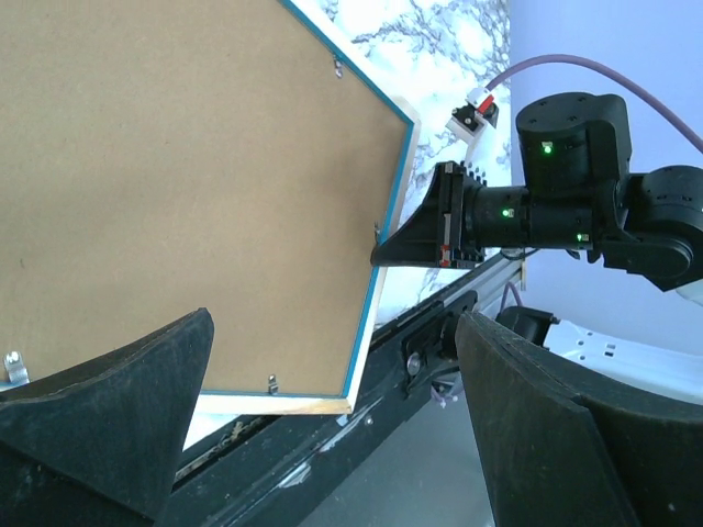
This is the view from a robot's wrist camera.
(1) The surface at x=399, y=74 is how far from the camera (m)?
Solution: Looks like 0.480 m.
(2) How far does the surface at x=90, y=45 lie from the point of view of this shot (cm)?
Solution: Somewhere near 25.1 cm.
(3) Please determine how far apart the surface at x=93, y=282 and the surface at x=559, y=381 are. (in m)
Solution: Just about 0.272 m.
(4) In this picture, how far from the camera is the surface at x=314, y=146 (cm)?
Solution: I'd estimate 38.6 cm.
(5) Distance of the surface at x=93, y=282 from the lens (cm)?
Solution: The surface at x=93, y=282 sits about 26.5 cm away.
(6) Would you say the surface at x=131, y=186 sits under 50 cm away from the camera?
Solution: yes
